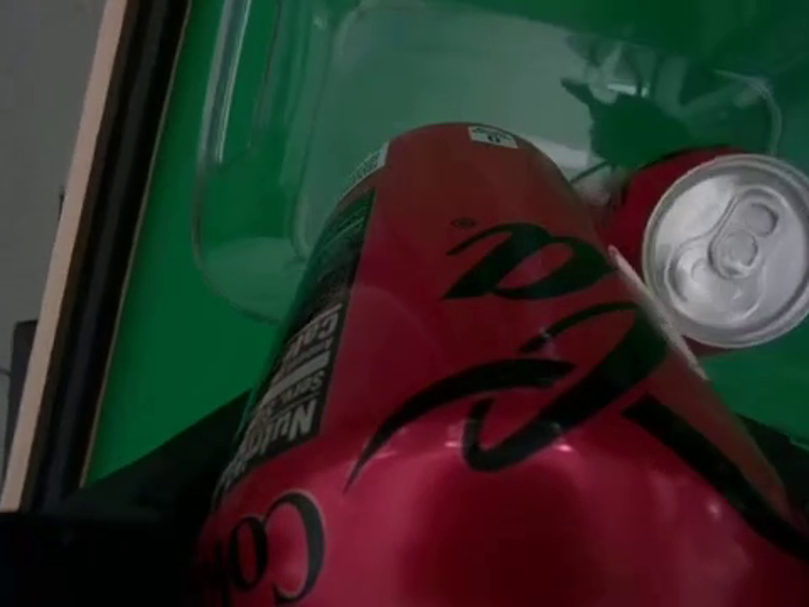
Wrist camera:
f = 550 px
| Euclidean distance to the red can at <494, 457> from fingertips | 57 millimeters |
